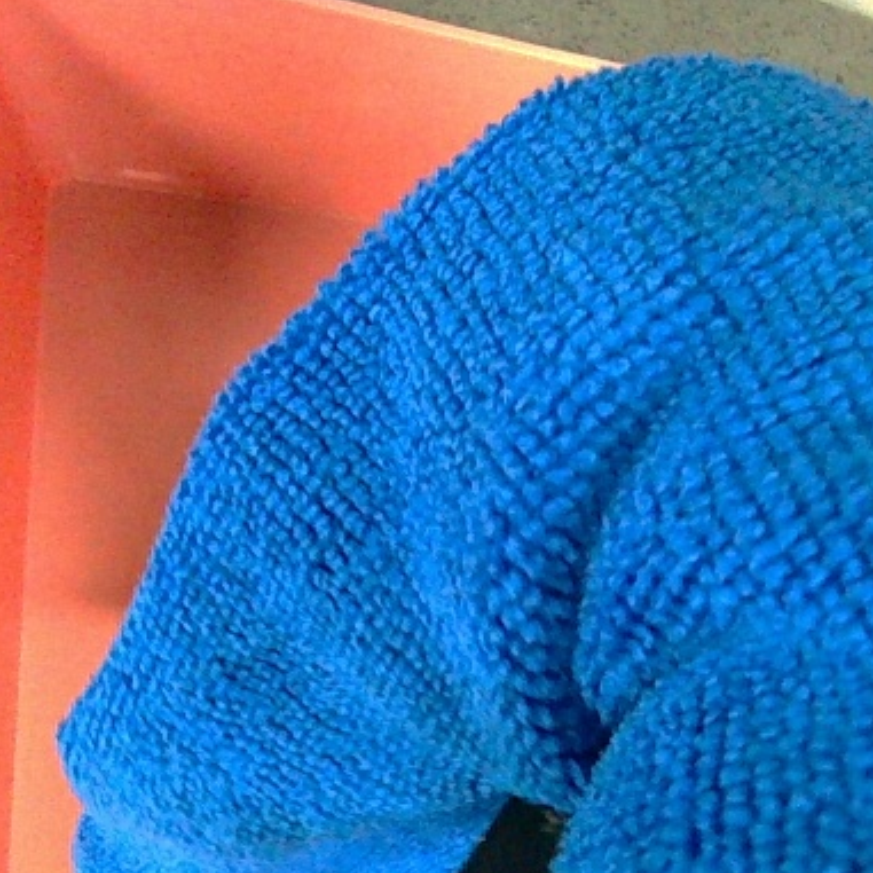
**Question:** How far sideways must you move the gripper to be aligned with the blue towel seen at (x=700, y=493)?
**Answer:** Roughly 0.1 inches to the right.

**Question:** How far sideways must you move the gripper to be aligned with the salmon-pink bin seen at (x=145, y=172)?
**Answer:** Roughly 5.8 inches to the left.

**Question:** Is the blue towel higher or lower than the gripper's aim point in the wrist camera, and by what distance?
**Answer:** Offset is 1.6 inches up.

**Question:** How far forward, along the gripper's axis, is the salmon-pink bin from the tips of the jaws?
**Answer:** Roughly 9.9 inches ahead of the tips.

**Question:** what is distance of the blue towel to the camera
**Answer:** Roughly 2.7 inches from the viewpoint.

